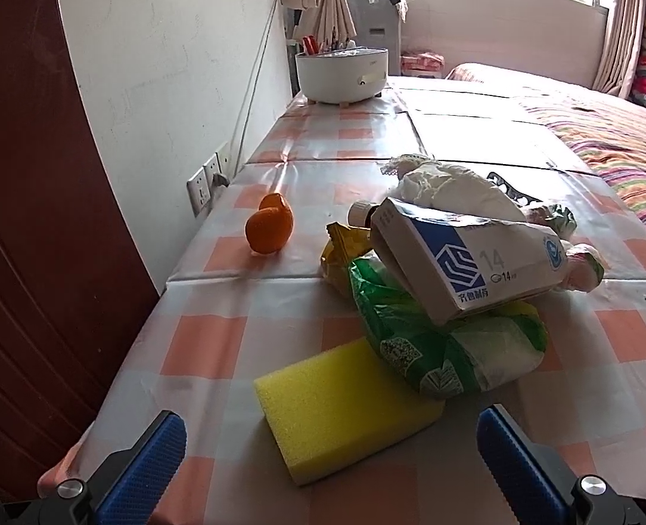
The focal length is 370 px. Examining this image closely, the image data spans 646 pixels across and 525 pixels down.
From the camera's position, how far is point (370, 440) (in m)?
0.164

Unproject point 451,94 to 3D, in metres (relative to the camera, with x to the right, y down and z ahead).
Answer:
(0.317, -0.432, 0.817)

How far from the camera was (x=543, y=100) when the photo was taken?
85.7 cm

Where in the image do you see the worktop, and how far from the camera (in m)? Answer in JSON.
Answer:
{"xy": [629, 354], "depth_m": 0.202}

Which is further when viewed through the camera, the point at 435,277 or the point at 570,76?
the point at 570,76

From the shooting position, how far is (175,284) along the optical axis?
30.2 centimetres

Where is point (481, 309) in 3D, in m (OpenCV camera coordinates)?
(0.079, 0.022, 0.169)

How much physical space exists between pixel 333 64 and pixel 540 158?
0.428 meters

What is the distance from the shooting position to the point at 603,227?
1.108 feet

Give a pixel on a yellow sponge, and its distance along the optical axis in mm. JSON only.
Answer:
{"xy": [344, 414], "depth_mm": 169}

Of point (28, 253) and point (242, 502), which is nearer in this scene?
point (242, 502)

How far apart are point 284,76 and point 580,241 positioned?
58.13 inches

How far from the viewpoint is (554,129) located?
66.2 cm

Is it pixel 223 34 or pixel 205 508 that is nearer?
pixel 205 508

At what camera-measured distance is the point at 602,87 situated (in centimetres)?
200.4

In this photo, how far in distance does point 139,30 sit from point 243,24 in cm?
58.8

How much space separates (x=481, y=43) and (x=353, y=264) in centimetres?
279.5

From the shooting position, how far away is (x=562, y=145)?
55.3 cm

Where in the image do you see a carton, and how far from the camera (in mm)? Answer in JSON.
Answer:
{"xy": [468, 265], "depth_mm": 167}

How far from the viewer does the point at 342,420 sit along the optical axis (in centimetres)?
16.7

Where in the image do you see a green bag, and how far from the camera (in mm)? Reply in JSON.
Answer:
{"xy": [444, 343], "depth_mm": 160}
